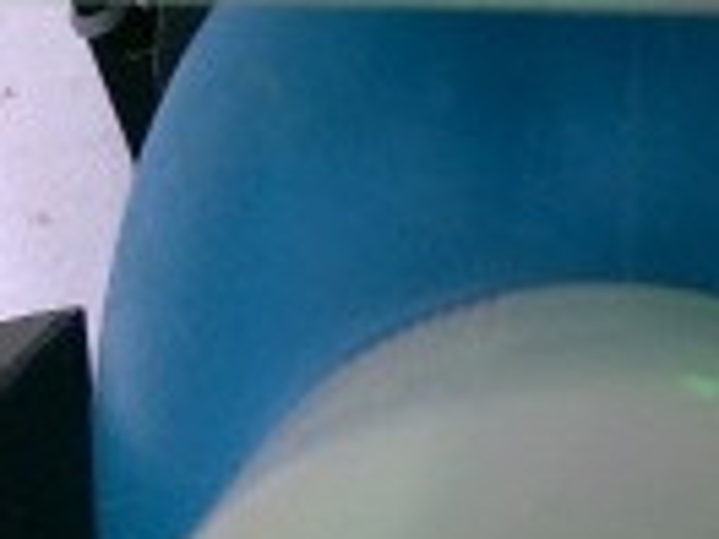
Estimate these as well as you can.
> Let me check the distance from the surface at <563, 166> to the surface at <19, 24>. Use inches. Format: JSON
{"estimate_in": 8.4}
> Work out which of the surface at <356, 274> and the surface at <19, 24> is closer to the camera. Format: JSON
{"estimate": "surface at <356, 274>"}
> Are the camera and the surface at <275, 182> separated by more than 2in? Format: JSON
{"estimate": true}
